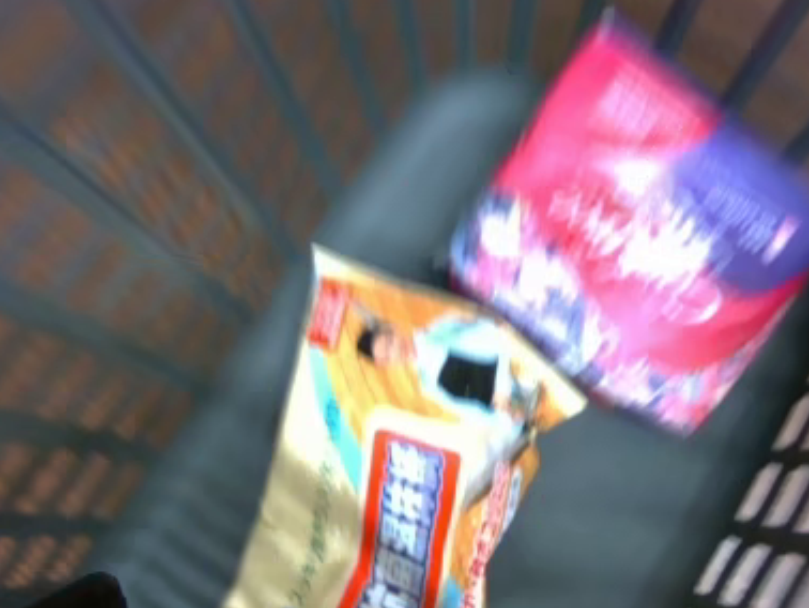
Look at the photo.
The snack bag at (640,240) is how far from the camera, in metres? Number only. 0.274
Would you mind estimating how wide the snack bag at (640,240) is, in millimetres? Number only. 126
